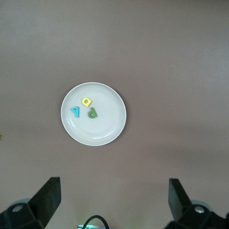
Relative to the TCP, is the beige plate seen at 104,126 off to the right? Answer yes or no.
No.
How much distance separates the camera from the beige plate seen at 104,126 in centimeters? Leave out the unit.
59.0
